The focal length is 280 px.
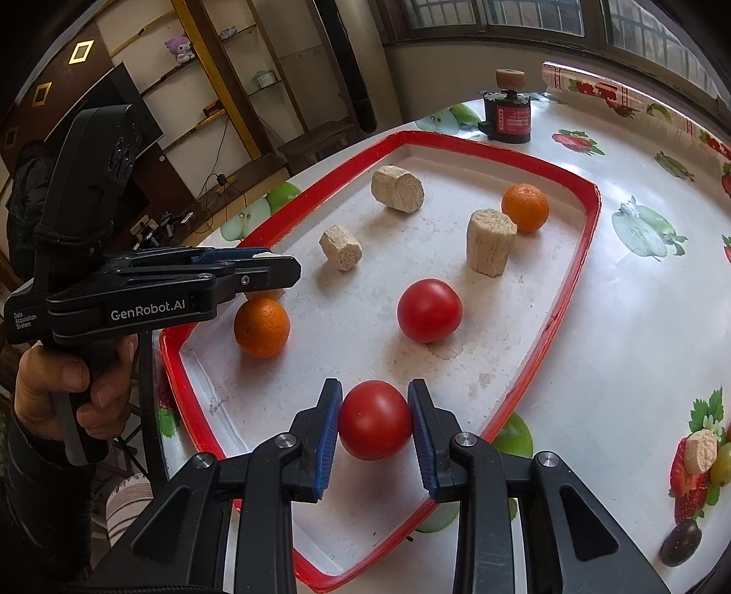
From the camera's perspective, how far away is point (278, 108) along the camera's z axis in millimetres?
1431

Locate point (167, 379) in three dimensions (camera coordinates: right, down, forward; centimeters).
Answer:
(-15.4, 4.9, 16.6)

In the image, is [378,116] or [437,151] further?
[378,116]

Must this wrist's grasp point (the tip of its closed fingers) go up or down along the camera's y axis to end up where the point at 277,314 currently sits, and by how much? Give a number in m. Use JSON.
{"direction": "up", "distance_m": 0.036}

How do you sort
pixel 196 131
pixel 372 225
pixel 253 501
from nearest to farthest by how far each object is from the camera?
pixel 253 501 → pixel 372 225 → pixel 196 131

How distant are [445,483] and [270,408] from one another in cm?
11.7

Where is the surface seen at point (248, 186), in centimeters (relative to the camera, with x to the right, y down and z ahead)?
(-73.2, -75.2, 141.5)

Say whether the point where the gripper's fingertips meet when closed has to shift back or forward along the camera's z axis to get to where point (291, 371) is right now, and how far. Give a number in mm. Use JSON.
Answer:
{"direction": "forward", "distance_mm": 31}

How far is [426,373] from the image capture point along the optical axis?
0.140 meters

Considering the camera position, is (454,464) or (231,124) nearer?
(454,464)

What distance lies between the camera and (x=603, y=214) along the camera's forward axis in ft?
0.550

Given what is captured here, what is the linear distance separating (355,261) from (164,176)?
6.586ft

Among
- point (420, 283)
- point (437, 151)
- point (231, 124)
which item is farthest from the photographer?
point (231, 124)

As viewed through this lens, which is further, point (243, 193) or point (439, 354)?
point (243, 193)

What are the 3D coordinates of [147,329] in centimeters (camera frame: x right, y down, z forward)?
(-8.8, 0.6, 8.3)

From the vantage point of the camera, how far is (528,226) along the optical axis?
0.531ft

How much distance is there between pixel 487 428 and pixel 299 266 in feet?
0.443

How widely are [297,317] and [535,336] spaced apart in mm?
146

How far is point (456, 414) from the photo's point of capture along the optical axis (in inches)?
4.93

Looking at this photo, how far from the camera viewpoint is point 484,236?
13.9cm

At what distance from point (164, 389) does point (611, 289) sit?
31.7cm

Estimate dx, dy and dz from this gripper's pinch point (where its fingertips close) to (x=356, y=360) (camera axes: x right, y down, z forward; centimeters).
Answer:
(-1.0, -1.1, 2.5)

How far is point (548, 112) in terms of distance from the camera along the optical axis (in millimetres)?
300

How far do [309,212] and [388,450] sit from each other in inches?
7.80

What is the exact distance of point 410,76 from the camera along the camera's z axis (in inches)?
53.32

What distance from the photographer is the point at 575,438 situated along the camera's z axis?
0.331 feet

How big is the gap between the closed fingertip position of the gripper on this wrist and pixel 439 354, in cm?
4.0
